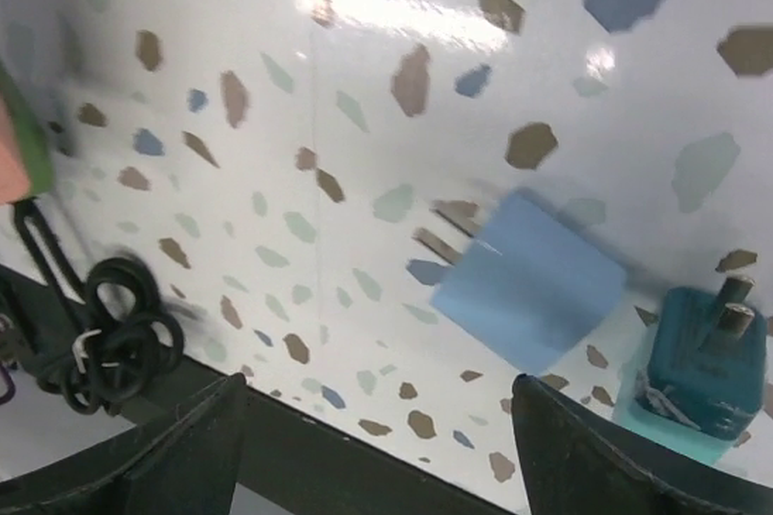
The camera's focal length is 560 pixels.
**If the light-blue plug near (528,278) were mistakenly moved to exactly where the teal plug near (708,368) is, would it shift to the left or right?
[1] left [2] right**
[2] right

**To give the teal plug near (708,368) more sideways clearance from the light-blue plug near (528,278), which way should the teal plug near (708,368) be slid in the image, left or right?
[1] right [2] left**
[1] right

